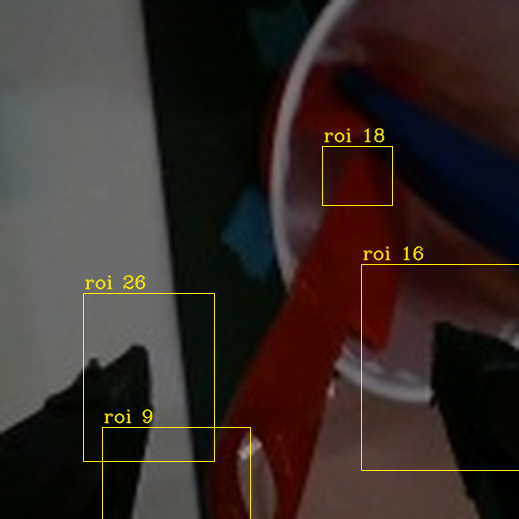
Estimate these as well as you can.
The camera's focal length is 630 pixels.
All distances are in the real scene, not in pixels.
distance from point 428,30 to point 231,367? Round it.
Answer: 6 inches
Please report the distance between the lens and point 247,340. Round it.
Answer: 12 inches
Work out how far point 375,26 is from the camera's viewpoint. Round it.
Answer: 10 inches
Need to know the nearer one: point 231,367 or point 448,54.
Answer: point 448,54
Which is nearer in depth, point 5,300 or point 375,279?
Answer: point 375,279
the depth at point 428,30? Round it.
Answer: 10 inches
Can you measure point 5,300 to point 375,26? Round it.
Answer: 7 inches
